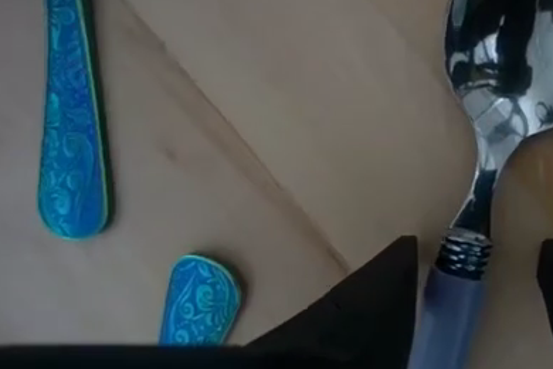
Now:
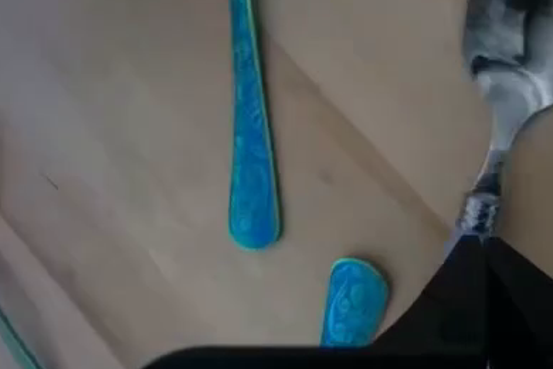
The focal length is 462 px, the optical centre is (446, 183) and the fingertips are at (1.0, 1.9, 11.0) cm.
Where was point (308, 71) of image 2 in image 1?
[154, 28]
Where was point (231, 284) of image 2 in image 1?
[40, 280]
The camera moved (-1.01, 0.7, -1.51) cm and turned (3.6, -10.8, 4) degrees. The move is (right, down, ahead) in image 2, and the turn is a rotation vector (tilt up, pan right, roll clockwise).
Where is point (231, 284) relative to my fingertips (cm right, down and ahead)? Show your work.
In image 1: (40, 280)
Lens distortion: small
Without the rotation = (40, 280) rotated by (-3.6, 10.8, -4) degrees = (176, 318)
Parallax in x = 176 - 231 = -55 px
Pixels from centre = 176 - 446 = -270 px
Depth = (focal length · move right - pixels from centre · move ahead) / parallax = (462 · (-1.01) - (-270) · (-1.51)) / (-55) = (-466.62 - 407.7) / (-55) = -874.32 / (-55) = 15.9 cm
Right of the camera = (x - centre x) · depth / focal length = (231 - 446) · 15.9 / 462 = -7.4 cm
Down from the camera = (y - centre y) · depth / focal length = (284 - 183) · 15.9 / 462 = 3.5 cm
From the fingertips = (right, down, depth) - fingertips = (-7.4, 3.5, 15.9) - (1.0, 1.9, 11.0) = (-8.4, 1.6, 4.9) cm
Between the fingers? no
